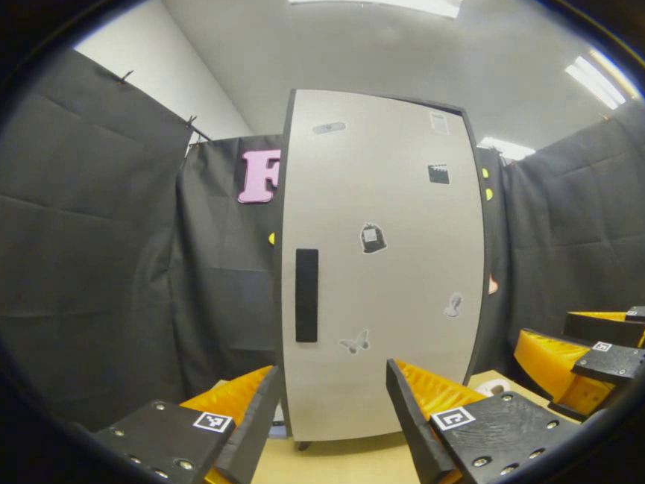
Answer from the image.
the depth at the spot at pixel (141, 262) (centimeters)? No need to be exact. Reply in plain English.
Estimated at 87cm.
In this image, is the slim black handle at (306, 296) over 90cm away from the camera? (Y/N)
N
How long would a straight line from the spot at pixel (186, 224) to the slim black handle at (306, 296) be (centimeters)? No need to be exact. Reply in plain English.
That's roughly 96cm.
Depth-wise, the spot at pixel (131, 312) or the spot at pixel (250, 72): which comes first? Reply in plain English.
The spot at pixel (131, 312) is nearer the lens.
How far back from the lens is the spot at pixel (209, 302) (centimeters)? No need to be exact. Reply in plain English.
Depth: 102cm.
